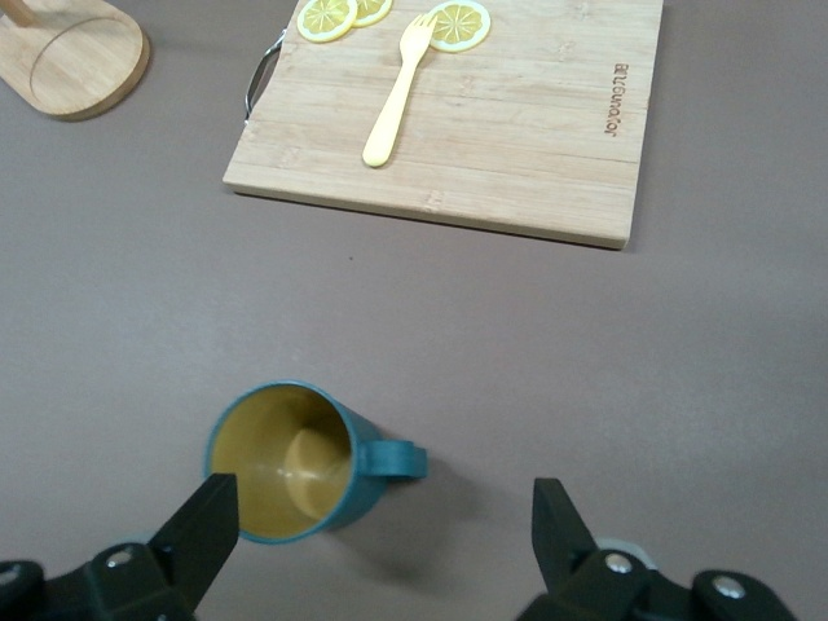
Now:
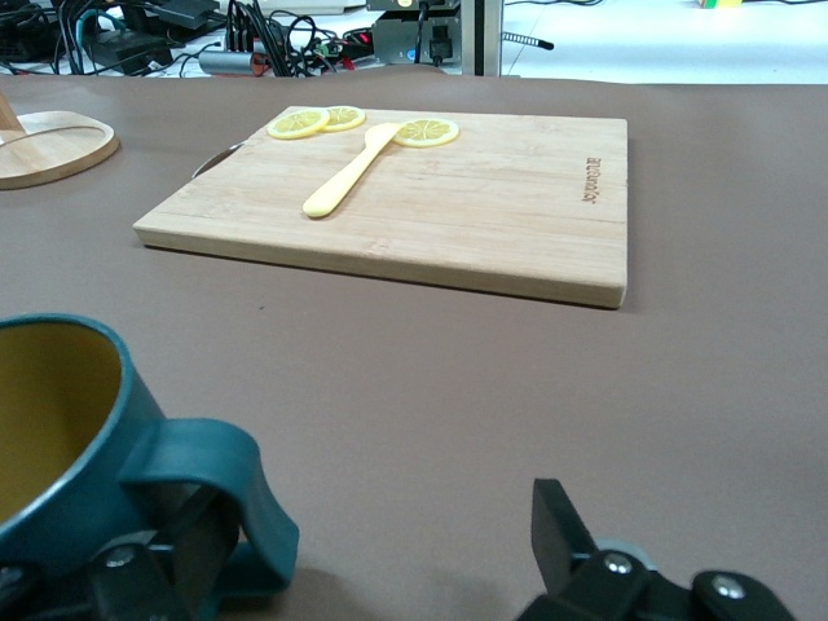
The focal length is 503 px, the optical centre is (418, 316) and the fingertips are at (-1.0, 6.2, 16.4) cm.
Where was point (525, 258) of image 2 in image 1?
[552, 210]
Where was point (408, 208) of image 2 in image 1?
[452, 149]
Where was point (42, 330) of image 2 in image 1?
[282, 390]
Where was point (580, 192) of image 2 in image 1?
[603, 119]
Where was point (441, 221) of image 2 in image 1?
[482, 166]
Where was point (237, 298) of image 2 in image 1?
[329, 249]
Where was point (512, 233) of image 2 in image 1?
[542, 180]
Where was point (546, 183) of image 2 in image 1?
[574, 106]
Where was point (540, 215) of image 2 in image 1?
[566, 155]
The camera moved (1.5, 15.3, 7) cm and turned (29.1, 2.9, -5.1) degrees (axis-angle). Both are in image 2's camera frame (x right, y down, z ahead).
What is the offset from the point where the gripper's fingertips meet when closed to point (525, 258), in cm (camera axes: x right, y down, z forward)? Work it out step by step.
Same point in image 1: (552, 210)
Lens distortion: small
Corrected for the turn = (552, 210) rotated by (-29.1, -2.9, 5.1) degrees = (525, 483)
Parallax in y = 483 - 258 = 225 px
Pixels from centre = 483 - 316 = 167 px
Depth = (focal length × move down - pixels from centre × move ahead) / parallax = (503 × 15.3 - 167 × 7) / 225 = (7695.9 - 1169) / 225 = 6526.9 / 225 = 29.0 cm
Right of the camera = (x - centre x) × depth / focal length = (525 - 418) × 29.0 / 503 = 6.2 cm
Down from the camera = (y - centre y) × depth / focal length = (258 - 316) × 29.0 / 503 = -3.3 cm
From the fingertips = (right, down, depth) - fingertips = (6.2, -3.3, 29.0) - (-1.0, 6.2, 16.4) = (7.2, -9.5, 12.6) cm
Is that point where the fingertips would close? no
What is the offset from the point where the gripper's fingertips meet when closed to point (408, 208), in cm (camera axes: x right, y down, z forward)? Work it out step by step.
Same point in image 1: (452, 149)
Lens distortion: small
Corrected for the turn = (452, 149) rotated by (-29.1, -2.9, 5.1) degrees = (428, 414)
Parallax in y = 414 - 208 = 206 px
Pixels from centre = 414 - 316 = 98 px
Depth = (focal length × move down - pixels from centre × move ahead) / parallax = (503 × 15.3 - 98 × 7) / 206 = (7695.9 - 686) / 206 = 7009.9 / 206 = 34.0 cm
Right of the camera = (x - centre x) × depth / focal length = (408 - 418) × 34.0 / 503 = -0.7 cm
Down from the camera = (y - centre y) × depth / focal length = (208 - 316) × 34.0 / 503 = -7.3 cm
From the fingertips = (right, down, depth) - fingertips = (-0.7, -7.3, 34.0) - (-1.0, 6.2, 16.4) = (0.3, -13.5, 17.6) cm
Is that point where the fingertips would close? no
